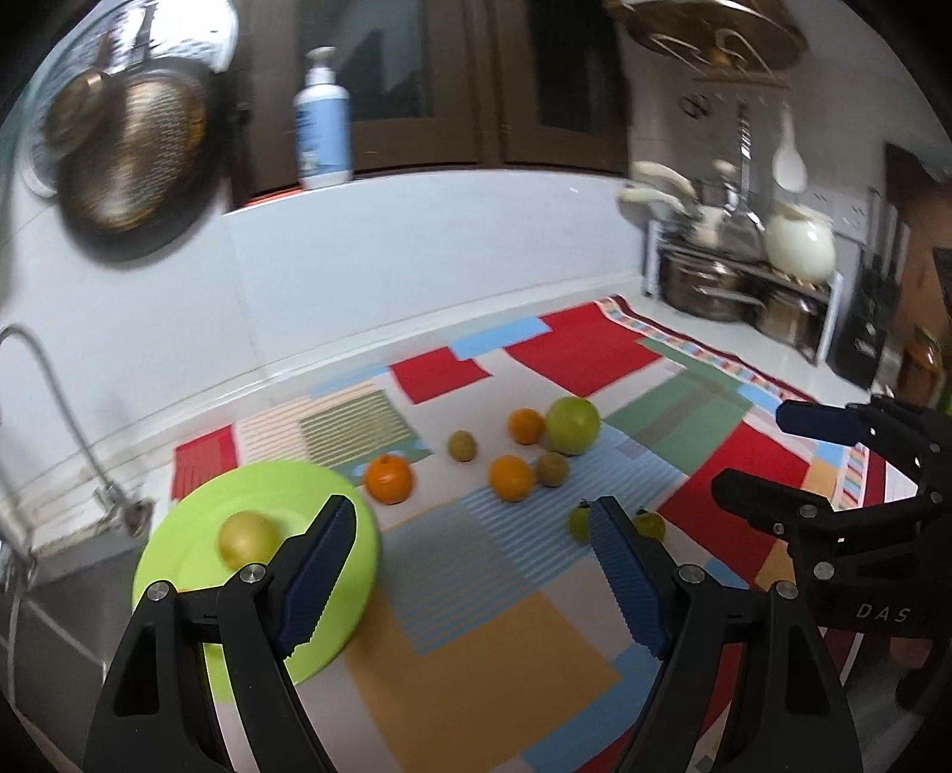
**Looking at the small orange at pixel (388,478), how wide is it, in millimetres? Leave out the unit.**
39

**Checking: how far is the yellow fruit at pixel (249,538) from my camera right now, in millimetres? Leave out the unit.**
198

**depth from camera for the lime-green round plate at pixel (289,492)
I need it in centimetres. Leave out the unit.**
27.8

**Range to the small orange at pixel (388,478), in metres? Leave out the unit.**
0.267

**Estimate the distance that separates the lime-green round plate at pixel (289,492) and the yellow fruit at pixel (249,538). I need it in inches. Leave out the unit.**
3.2

